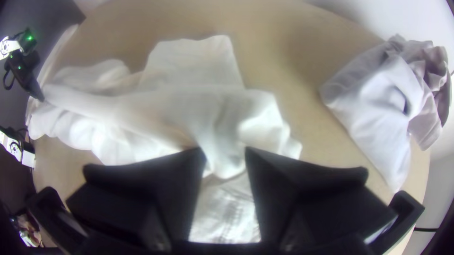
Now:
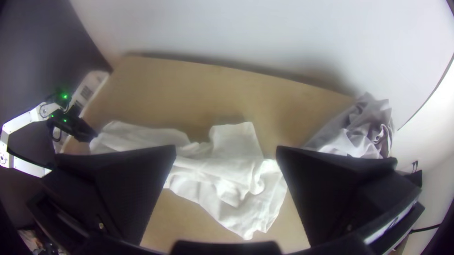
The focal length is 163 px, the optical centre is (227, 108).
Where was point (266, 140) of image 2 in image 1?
[255, 71]
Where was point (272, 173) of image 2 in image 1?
[266, 132]
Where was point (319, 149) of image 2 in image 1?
[371, 80]
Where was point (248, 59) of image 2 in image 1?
out of view
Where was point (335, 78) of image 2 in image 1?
[351, 18]
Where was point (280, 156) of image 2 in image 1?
on the gripper
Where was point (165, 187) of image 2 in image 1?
[88, 149]
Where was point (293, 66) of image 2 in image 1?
out of view
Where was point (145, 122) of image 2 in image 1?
[91, 61]
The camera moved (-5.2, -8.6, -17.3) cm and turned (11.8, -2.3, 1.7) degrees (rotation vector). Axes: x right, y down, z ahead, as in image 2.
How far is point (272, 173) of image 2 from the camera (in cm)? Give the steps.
Match in image 1: (266, 132)
Lens distortion: too large to triangulate
Depth ≈ 29.9 cm
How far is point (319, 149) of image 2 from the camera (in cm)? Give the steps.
Match in image 1: (371, 80)
Lens distortion: too large to triangulate
Depth ≈ 26.4 cm
